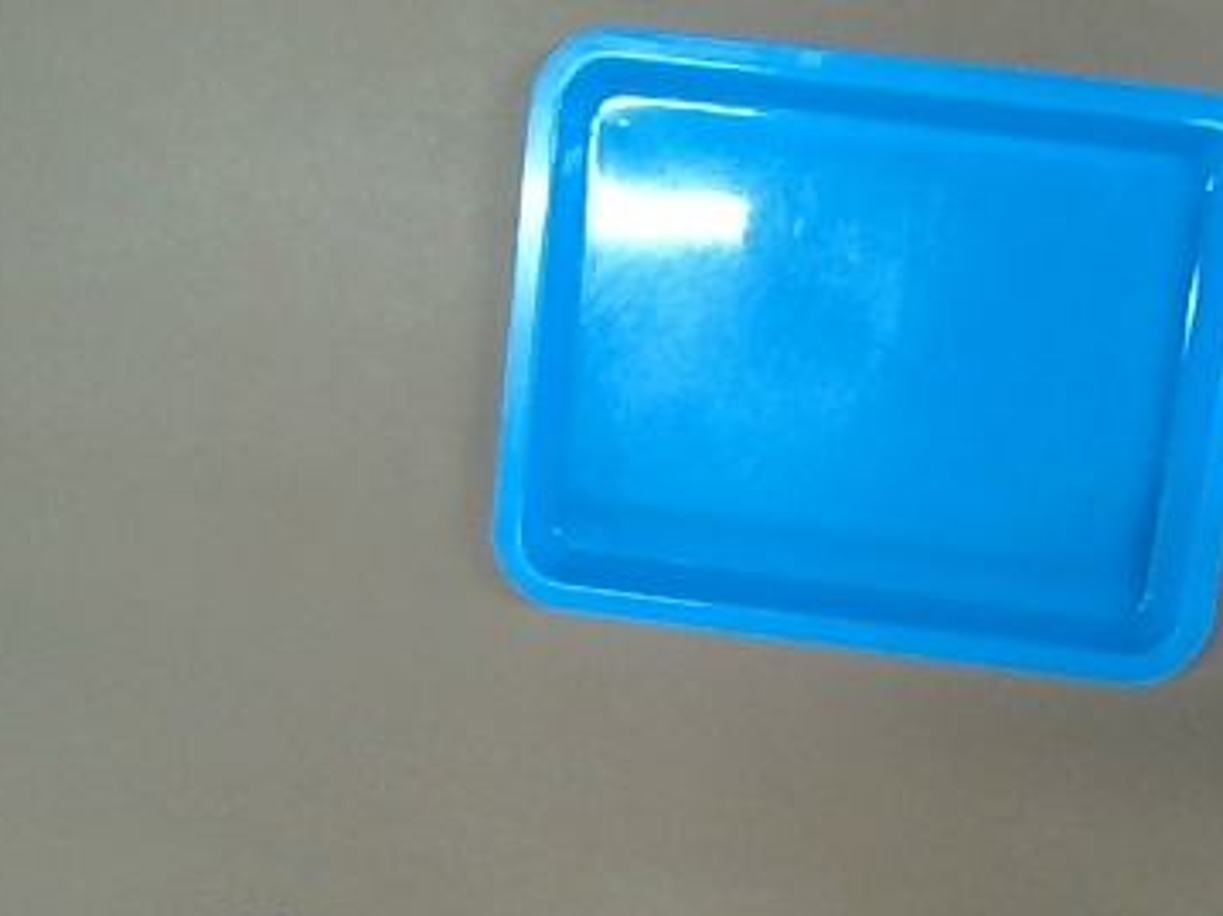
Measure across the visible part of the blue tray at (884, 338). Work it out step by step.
Real size ≈ 26.3 cm
Opposite edges: (844, 643), (917, 62)
Apparent size = sqrt((917 - 844)^2 + (643 - 62)^2) = 586 px
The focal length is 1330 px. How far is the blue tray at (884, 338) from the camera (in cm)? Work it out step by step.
Depth = focal length * real size / apparent size = 1330 * 26.3 / 586 = 59.7 cm
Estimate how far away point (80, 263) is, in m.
0.637
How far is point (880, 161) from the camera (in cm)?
60.9
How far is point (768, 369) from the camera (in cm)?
62.5
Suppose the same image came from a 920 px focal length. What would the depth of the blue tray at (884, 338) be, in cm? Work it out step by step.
Depth = focal length * real size / apparent size = 920 * 26.3 / 586 = 41.3 cm
